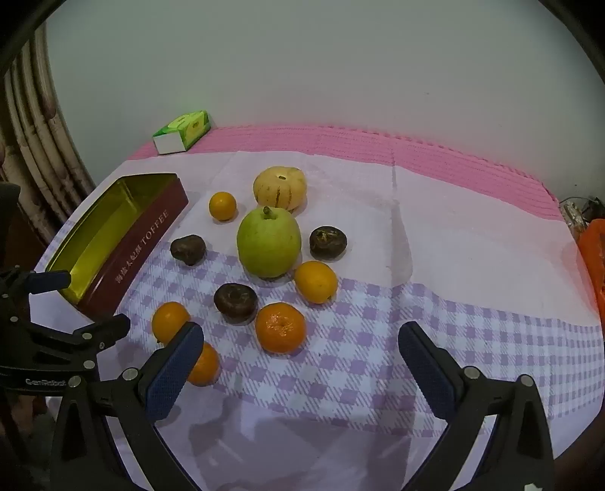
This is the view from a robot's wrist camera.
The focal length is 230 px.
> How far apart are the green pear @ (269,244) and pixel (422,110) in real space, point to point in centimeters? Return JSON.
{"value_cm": 45.2}
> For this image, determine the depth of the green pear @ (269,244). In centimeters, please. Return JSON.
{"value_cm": 19.3}
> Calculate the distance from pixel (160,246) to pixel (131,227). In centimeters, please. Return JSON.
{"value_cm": 5.4}
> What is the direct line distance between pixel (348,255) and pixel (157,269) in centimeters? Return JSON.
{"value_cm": 22.8}
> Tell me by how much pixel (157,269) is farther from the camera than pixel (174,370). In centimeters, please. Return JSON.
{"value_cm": 17.3}
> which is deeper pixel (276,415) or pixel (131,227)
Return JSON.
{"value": "pixel (131,227)"}
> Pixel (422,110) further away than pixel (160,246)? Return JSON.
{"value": true}
